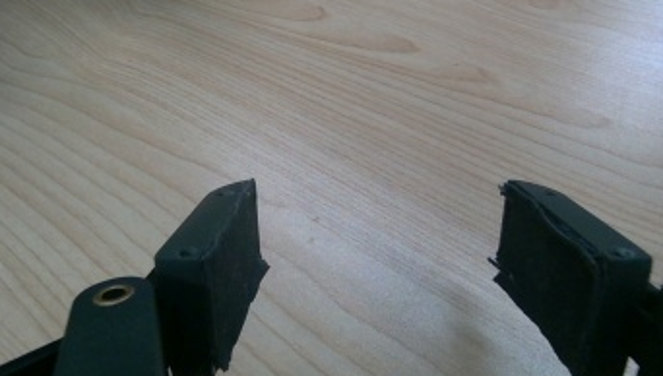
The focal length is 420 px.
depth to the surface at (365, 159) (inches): 6.4
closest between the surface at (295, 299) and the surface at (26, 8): surface at (295, 299)
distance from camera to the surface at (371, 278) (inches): 5.4
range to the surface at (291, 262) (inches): 5.7
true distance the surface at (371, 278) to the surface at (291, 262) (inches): 1.1
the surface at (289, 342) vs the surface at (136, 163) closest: surface at (289, 342)
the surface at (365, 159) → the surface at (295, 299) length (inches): 2.3
